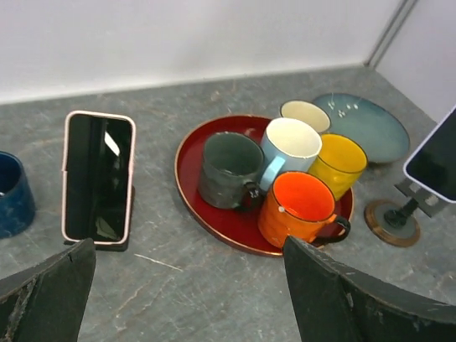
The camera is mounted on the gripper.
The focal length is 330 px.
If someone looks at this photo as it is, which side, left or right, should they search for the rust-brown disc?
right
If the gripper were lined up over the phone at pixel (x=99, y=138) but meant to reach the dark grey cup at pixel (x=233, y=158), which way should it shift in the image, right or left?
right
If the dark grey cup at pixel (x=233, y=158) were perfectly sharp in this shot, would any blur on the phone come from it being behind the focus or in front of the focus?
in front of the focus
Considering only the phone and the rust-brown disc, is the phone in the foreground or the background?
the foreground
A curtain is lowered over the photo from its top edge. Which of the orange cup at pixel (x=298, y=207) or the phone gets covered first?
the phone
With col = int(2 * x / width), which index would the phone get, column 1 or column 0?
column 0
